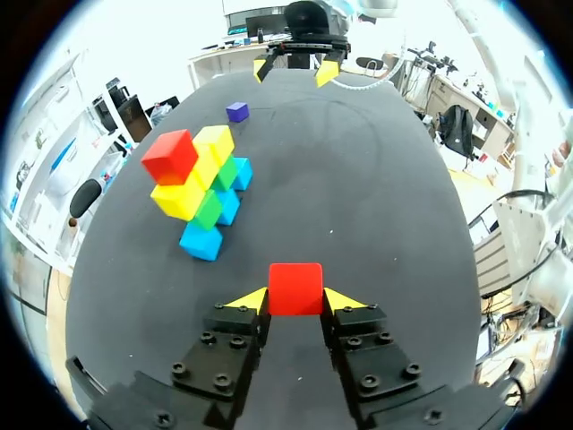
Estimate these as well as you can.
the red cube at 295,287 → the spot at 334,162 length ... 202mm.
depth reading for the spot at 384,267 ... 178mm.
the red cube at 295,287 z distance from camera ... 101mm.
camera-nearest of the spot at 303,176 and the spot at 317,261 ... The spot at 317,261.
